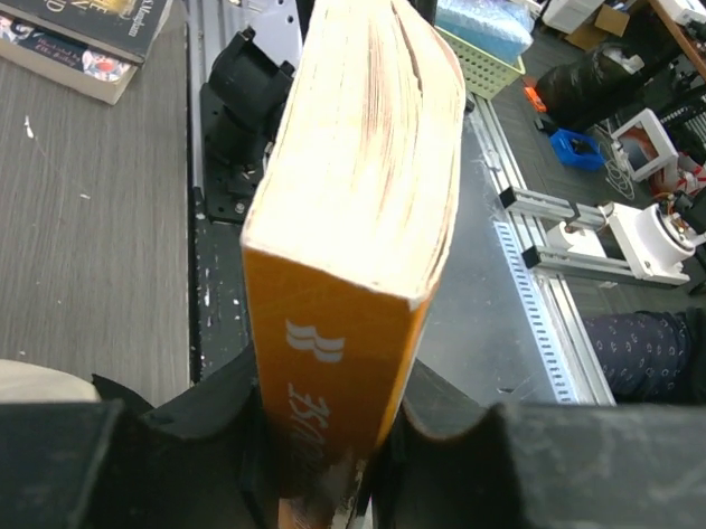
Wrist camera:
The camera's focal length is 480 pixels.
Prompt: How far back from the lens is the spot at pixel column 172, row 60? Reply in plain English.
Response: The z-distance from the camera to the spot at pixel column 172, row 60 is 59.0 centimeters.

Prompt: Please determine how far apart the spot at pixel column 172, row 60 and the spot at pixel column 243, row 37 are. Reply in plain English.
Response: From the spot at pixel column 172, row 60 to the spot at pixel column 243, row 37 it is 20.5 centimeters.

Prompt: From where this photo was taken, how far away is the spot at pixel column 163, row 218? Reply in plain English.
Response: The depth of the spot at pixel column 163, row 218 is 48.0 centimeters.

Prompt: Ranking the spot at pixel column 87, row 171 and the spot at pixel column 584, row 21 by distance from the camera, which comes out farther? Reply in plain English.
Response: In this photo, of the spot at pixel column 87, row 171 and the spot at pixel column 584, row 21, the more distant one is the spot at pixel column 584, row 21.

